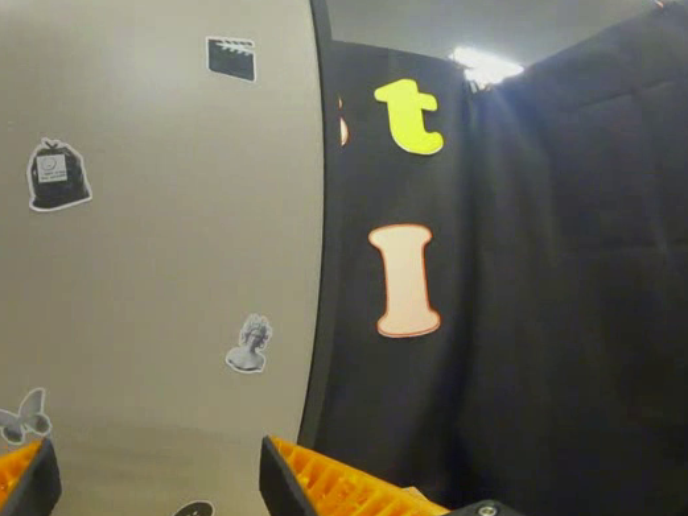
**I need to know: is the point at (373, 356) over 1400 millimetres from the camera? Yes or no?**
No.

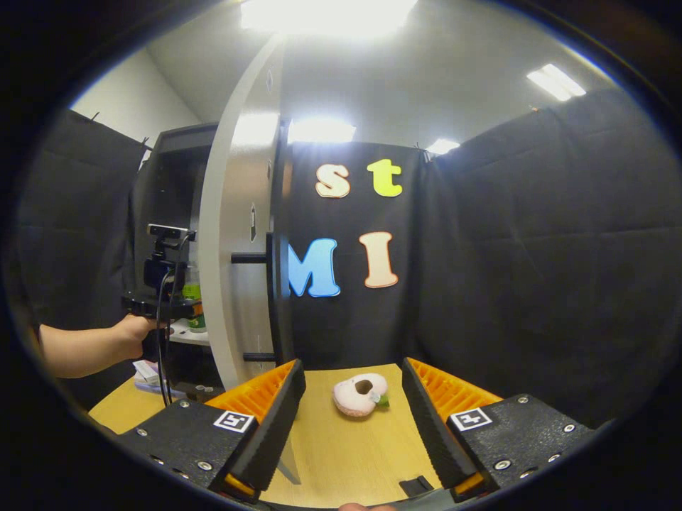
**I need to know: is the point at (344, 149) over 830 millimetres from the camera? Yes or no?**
Yes.

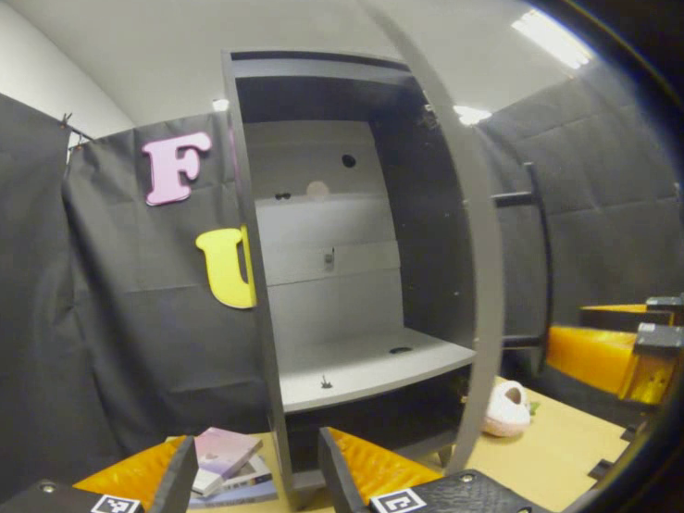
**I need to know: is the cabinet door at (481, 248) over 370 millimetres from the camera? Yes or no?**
Yes.

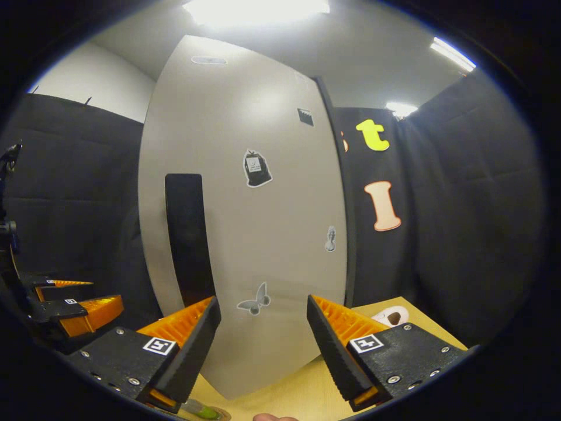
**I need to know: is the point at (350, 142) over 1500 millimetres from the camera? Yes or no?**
No.

